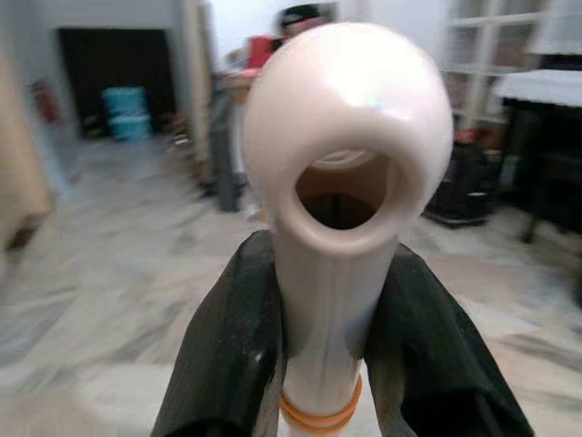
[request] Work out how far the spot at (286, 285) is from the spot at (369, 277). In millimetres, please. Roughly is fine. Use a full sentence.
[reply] The spot at (286, 285) and the spot at (369, 277) are 15 millimetres apart.
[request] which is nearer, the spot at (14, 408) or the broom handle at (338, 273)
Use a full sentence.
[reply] For the spot at (14, 408) versus the broom handle at (338, 273), closer to the camera is the broom handle at (338, 273).
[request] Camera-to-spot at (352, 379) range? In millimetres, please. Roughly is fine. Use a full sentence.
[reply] Seen from the camera, the spot at (352, 379) lies at a depth of 88 millimetres.
